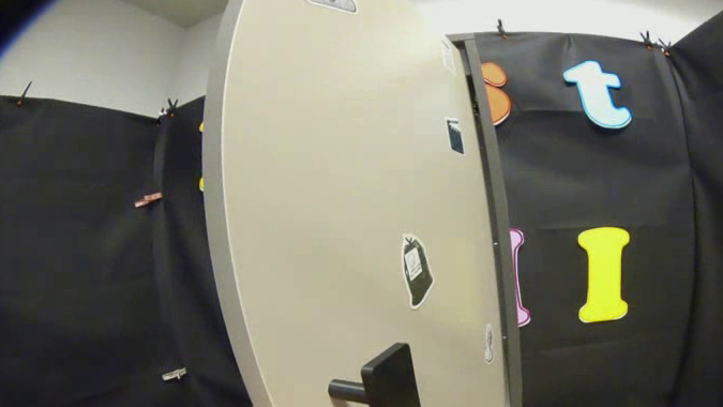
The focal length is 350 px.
Q1. What distance is point [672, 393] from the camera at in cm?
A1. 56.3

Q2. What distance is point [591, 290] from the camera at in cm?
A2. 71.0

Q3. What distance is point [613, 397] from the camera at in cm?
A3. 63.7

Q4. What distance is point [615, 241] from the camera at in cm?
A4. 70.2

Q5. What distance is point [157, 171] from the camera at in cm?
A5. 112.8

